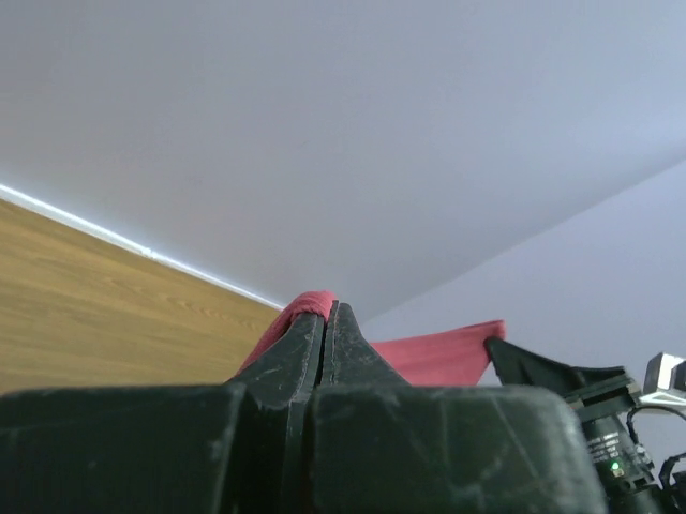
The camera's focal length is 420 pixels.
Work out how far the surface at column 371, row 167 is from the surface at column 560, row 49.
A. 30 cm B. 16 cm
A. 30 cm
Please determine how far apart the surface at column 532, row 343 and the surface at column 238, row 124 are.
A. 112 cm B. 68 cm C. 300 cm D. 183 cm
B. 68 cm
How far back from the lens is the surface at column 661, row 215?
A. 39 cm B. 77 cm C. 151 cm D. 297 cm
B. 77 cm
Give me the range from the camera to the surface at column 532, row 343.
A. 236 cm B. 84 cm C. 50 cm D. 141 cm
B. 84 cm
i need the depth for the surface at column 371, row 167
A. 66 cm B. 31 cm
A. 66 cm
